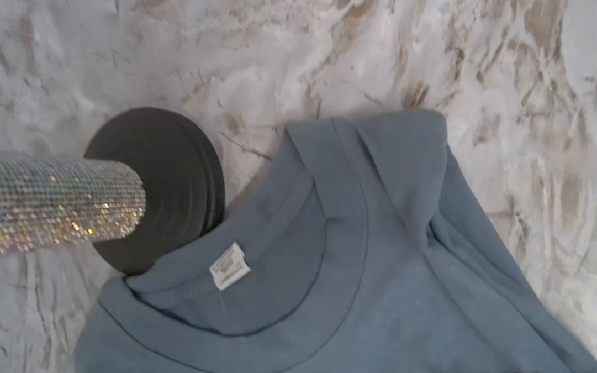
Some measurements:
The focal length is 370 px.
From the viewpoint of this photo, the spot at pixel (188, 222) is 25.1 centimeters away.
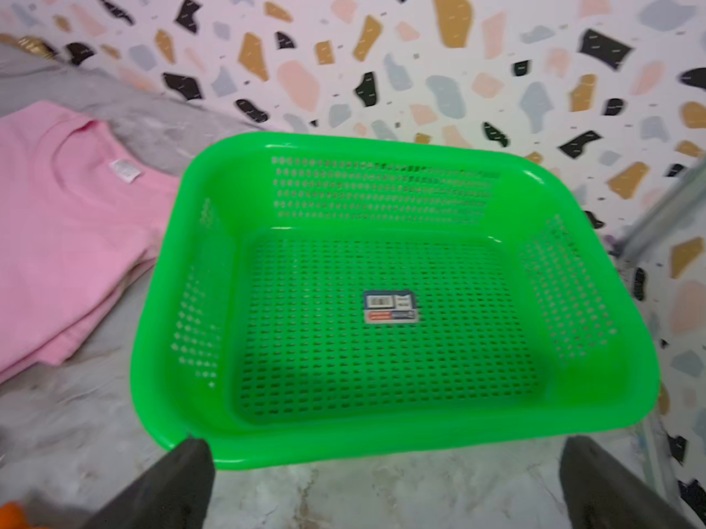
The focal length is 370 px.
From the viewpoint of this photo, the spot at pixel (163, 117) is 49.7 centimeters away.
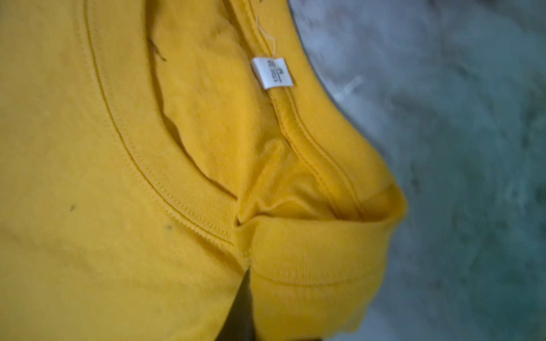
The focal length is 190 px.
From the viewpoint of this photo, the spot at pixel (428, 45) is 9.4 centimeters away.
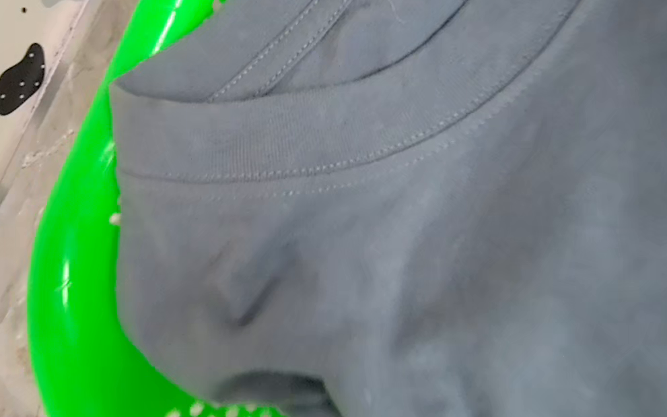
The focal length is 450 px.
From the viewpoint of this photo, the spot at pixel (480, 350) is 13.7 centimeters away.
